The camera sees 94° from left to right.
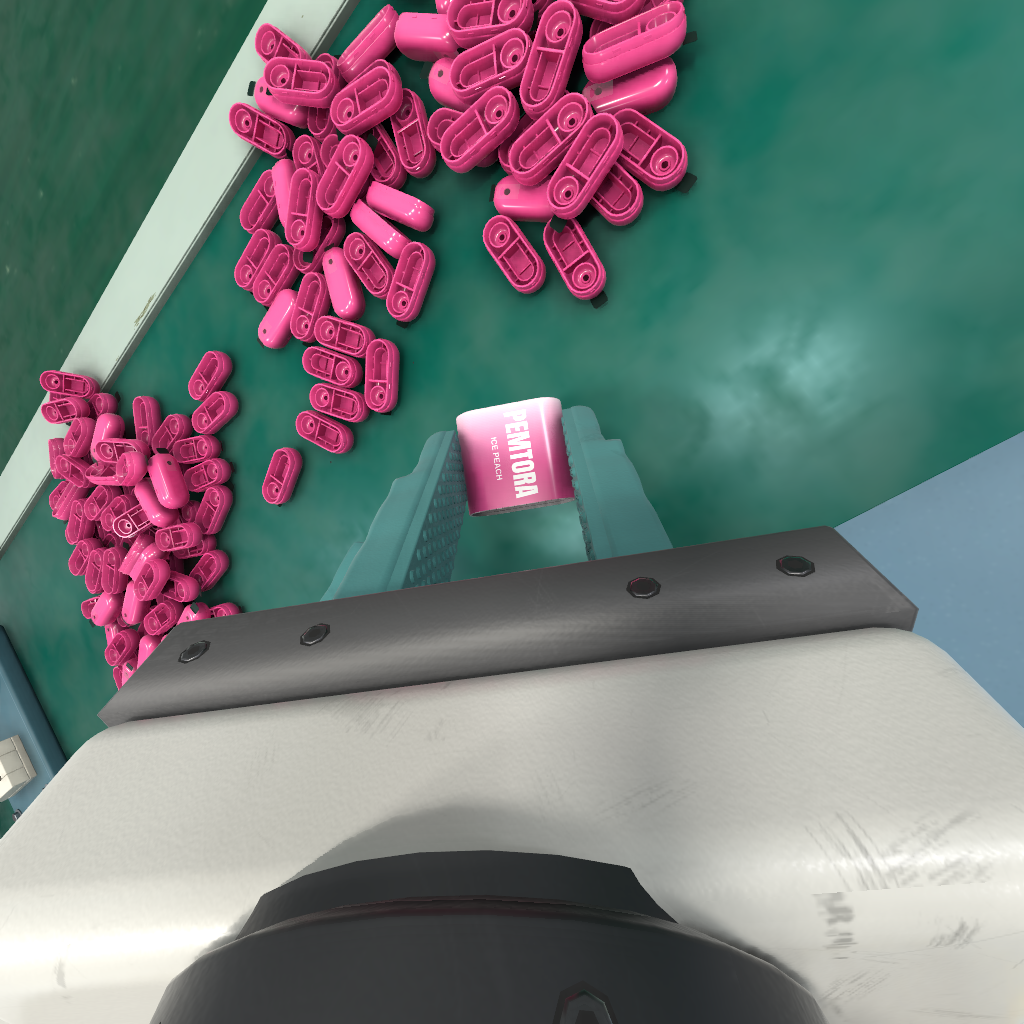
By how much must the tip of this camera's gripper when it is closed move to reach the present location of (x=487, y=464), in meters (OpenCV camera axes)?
(-0.010, 0.007, -0.010)

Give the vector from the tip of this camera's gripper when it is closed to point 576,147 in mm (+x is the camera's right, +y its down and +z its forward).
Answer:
(27, -131, 20)

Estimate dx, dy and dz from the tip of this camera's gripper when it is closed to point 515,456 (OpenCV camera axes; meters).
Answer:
(0.001, 0.004, -0.011)

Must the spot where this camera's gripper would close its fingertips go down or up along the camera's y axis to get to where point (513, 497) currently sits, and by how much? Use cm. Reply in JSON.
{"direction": "down", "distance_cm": 1.9}

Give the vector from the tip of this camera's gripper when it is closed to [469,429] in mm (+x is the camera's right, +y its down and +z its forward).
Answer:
(-16, -6, -7)

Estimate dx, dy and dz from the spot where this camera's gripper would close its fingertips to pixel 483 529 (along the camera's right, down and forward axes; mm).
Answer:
(-17, 34, 86)

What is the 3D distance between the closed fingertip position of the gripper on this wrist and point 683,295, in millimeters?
110

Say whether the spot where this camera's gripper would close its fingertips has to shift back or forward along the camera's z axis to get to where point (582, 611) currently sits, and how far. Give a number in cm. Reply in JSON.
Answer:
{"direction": "back", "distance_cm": 11.7}

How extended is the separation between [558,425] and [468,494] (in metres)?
0.042

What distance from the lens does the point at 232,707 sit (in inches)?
2.64

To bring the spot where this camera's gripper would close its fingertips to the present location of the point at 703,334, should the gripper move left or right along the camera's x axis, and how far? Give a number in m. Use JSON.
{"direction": "right", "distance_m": 0.085}

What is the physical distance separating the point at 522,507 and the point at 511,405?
0.131 ft

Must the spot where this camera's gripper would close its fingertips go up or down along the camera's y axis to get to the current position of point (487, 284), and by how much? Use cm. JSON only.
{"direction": "up", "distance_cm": 9.5}

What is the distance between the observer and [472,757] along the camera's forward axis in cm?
5.0

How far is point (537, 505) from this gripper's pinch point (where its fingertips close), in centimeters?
2.4

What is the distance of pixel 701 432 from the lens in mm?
219

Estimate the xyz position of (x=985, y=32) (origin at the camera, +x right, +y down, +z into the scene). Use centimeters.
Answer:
(16.5, -16.7, 16.6)

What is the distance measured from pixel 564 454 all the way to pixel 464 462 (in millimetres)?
37

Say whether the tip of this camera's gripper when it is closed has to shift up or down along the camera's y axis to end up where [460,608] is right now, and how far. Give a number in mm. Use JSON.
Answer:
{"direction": "down", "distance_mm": 39}

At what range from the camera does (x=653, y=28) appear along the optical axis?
0.184 meters
